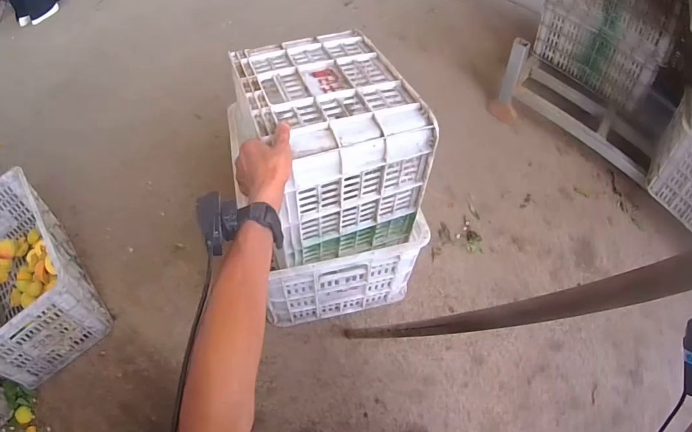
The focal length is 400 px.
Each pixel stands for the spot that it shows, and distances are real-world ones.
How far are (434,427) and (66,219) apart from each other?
1.223 m

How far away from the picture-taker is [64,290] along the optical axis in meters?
0.696

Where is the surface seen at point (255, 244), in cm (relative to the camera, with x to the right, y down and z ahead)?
(-9.2, 2.9, 40.4)

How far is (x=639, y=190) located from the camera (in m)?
1.171

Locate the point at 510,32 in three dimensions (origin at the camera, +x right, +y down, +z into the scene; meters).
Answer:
(0.915, -0.958, 1.874)

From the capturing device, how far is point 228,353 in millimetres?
322

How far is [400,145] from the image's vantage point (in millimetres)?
603

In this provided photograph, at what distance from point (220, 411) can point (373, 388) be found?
0.609 meters

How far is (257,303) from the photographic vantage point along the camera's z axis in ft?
1.240

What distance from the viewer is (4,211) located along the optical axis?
0.896m

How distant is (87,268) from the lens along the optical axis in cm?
99.3

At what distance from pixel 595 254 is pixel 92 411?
1.451 metres

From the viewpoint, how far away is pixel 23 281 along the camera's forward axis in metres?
0.895

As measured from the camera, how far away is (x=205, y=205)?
42.1cm

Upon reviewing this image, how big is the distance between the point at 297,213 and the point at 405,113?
9.01 inches

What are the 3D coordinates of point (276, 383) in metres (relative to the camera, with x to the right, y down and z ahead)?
(-0.144, 0.373, 0.831)
